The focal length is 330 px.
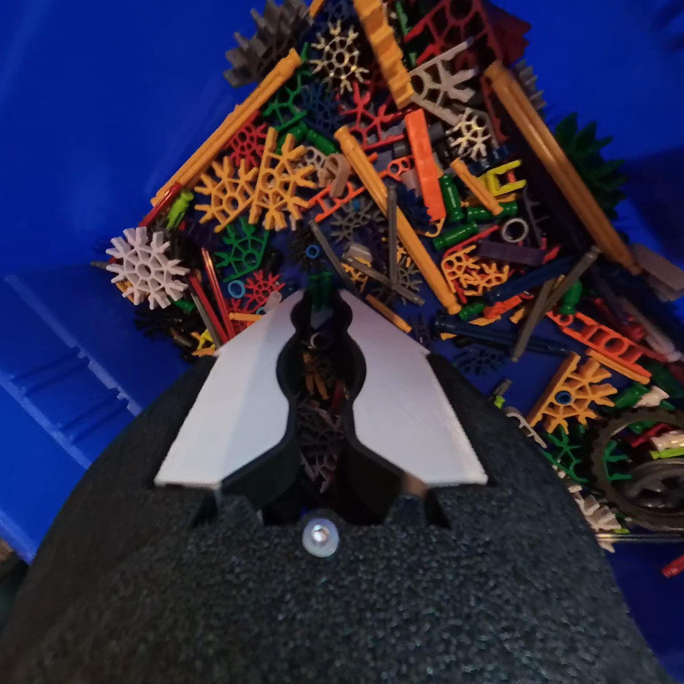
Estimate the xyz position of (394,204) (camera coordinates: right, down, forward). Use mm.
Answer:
(20, -54, 125)

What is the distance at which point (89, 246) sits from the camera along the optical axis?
0.477 feet

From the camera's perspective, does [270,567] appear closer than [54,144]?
Yes

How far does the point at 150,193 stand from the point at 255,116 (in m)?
0.06

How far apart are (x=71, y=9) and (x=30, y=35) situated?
0.46 inches

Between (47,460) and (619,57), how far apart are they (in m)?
0.20

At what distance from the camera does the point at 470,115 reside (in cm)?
11.6

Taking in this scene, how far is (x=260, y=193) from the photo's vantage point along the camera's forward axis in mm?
137

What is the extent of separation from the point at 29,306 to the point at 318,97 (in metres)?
0.14

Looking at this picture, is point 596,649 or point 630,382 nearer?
point 596,649

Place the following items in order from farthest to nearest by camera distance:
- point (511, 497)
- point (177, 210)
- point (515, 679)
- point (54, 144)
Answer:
point (177, 210) → point (54, 144) → point (511, 497) → point (515, 679)

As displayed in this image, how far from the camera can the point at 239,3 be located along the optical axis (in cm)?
9.6

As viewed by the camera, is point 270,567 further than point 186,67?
No

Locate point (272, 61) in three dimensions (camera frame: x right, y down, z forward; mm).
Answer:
(-26, -105, 117)

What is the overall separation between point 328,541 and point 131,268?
0.15 metres

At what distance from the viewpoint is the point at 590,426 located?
0.15 m

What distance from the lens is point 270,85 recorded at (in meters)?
0.12

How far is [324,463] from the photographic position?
0.18 meters

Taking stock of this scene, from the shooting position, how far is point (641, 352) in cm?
13.7

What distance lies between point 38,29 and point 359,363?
4.52 inches

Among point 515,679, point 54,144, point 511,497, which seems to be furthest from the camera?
point 54,144

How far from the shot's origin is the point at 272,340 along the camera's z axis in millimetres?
100

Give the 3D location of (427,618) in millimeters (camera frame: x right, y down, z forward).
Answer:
(11, 36, 45)
